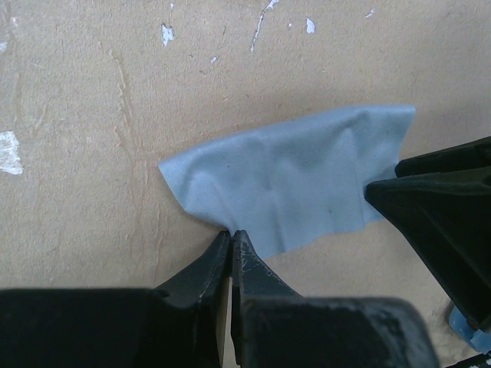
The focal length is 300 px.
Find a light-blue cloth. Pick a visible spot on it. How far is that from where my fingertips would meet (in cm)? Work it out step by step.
Where the fingertips would meet: at (232, 236), depth ~ 14.8 cm
Light-blue cloth: at (285, 182), depth ~ 15.6 cm
Forward = object depth - fingertip depth = 15.6 - 14.8 = 0.8 cm
Right of the fingertips ~ 2.7 cm
Down from the fingertips ~ -2.7 cm
Straight-line distance = sqrt(forward**2 + right**2 + down**2) = sqrt(0.8**2 + 2.7**2 + (-2.7)**2) = 3.9 cm
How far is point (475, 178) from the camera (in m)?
0.105
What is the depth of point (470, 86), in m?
0.186
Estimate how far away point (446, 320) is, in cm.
20.9
